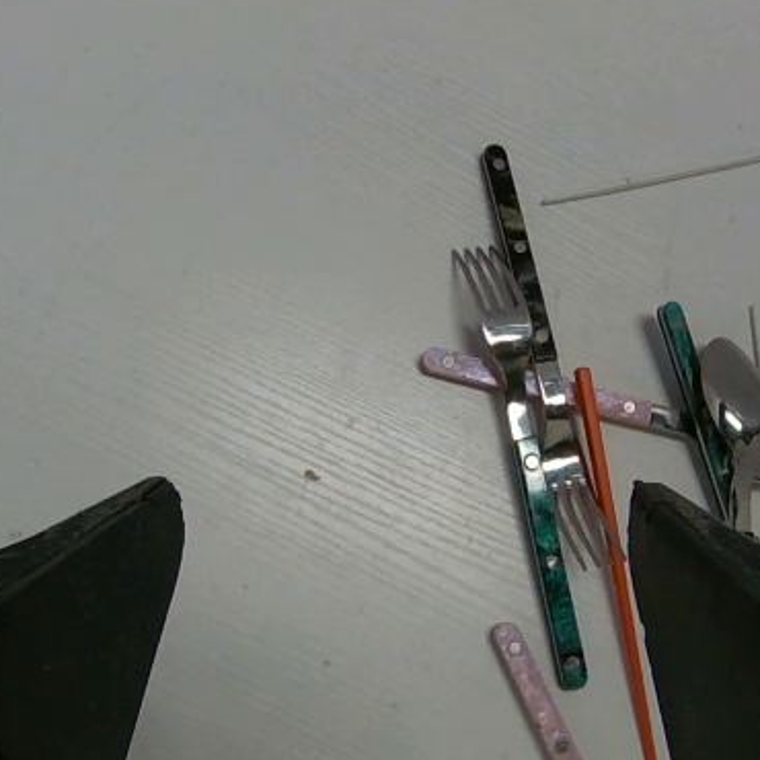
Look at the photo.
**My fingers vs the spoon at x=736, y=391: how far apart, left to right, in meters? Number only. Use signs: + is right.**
0.155

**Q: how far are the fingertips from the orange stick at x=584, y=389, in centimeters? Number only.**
24.5

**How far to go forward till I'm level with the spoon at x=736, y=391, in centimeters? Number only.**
17.7

